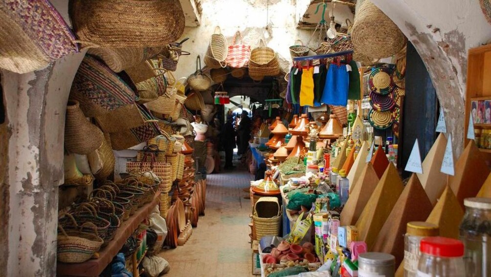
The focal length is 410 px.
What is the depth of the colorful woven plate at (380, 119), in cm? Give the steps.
Opposite edges: (368, 119), (393, 119)
True size ≈ 22.3 cm
Apparent size = 393 - 368 = 25 px
Depth = focal length · true size / apparent size = 410 · 22.3 / 25 = 365.7 cm
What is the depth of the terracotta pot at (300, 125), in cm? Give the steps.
Opposite edges: (301, 114), (301, 136)
True size ≈ 31.3 cm
Apparent size = 136 - 114 = 22 px
Depth = focal length · true size / apparent size = 410 · 31.3 / 22 = 583.3 cm
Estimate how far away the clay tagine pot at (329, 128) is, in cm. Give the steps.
Opposite edges: (330, 114), (330, 139)
True size ≈ 31.2 cm
Apparent size = 139 - 114 = 25 px
Depth = focal length · true size / apparent size = 410 · 31.2 / 25 = 511.7 cm
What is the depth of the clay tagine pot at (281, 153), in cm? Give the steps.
Opposite edges: (285, 146), (275, 158)
True size ≈ 25.0 cm
Apparent size = √((285 - 275)² + (158 - 146)²) = 16 px
Depth = focal length · true size / apparent size = 410 · 25.0 / 16 = 640.6 cm
